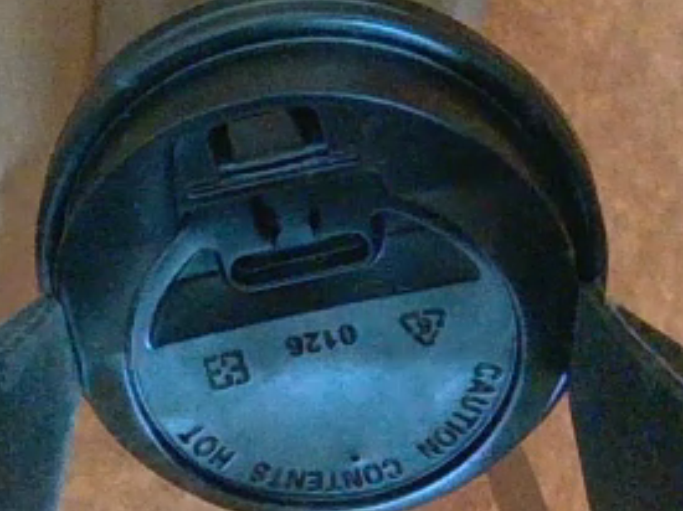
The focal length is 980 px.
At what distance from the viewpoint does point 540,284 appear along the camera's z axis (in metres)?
0.136

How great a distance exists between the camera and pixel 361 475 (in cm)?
14.6

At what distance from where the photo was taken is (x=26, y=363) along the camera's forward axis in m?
0.119

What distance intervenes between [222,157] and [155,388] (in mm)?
35

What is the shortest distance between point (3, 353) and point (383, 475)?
0.195ft

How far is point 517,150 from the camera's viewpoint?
0.132 meters

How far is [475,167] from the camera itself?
12.9cm

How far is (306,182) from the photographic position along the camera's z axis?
129mm

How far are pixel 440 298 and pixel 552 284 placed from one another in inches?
0.62

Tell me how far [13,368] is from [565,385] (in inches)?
3.03

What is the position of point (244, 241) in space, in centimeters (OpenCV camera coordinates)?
(-1.3, -0.2, 13.1)

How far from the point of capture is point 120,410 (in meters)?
0.140

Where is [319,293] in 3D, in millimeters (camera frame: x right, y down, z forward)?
(-3, 5, 135)

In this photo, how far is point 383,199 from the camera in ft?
0.427

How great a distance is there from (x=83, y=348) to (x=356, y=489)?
45 mm

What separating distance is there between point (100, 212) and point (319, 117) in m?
0.031

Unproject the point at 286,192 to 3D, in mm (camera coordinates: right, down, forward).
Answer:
(-7, -8, 129)

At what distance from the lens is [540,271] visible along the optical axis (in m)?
0.135
